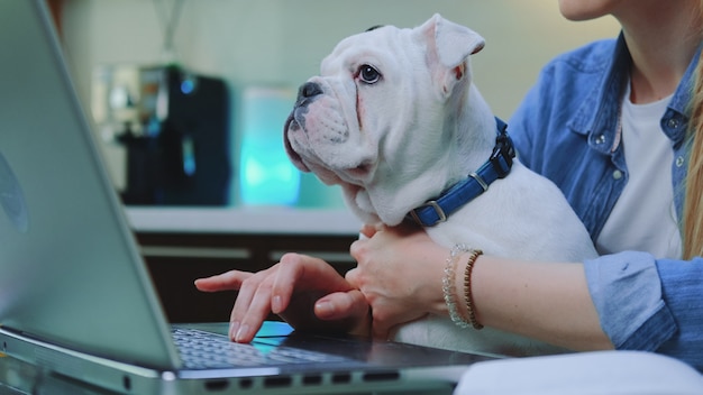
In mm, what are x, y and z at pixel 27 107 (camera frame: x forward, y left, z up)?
(589, 217, 60)

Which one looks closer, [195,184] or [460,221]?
[460,221]

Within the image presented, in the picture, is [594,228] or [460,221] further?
[594,228]

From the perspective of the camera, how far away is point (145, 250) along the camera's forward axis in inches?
99.6

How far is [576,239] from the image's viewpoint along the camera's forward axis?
100 cm

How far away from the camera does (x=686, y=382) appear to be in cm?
49

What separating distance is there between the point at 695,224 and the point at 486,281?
306 mm

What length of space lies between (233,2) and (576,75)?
1951 millimetres

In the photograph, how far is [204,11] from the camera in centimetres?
309

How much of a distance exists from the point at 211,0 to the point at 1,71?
256 centimetres

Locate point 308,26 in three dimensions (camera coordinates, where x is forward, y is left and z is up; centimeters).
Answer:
(298, 15, 58)

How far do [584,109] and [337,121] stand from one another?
1.38 feet

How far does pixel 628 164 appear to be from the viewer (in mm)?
1206

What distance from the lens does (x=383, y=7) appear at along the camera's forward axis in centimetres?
286

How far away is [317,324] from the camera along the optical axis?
41.7 inches

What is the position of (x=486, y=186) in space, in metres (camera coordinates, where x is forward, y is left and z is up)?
(1.01, -0.15, 0.01)

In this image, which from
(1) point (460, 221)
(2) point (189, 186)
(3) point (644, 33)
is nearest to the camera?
(1) point (460, 221)

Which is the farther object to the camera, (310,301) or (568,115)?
(568,115)

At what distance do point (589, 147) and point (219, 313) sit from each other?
1.41 meters

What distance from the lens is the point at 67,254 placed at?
610 mm

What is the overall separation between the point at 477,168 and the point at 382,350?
0.33 m

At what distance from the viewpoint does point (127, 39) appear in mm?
3215

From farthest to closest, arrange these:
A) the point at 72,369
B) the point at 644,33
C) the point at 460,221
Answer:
the point at 644,33
the point at 460,221
the point at 72,369
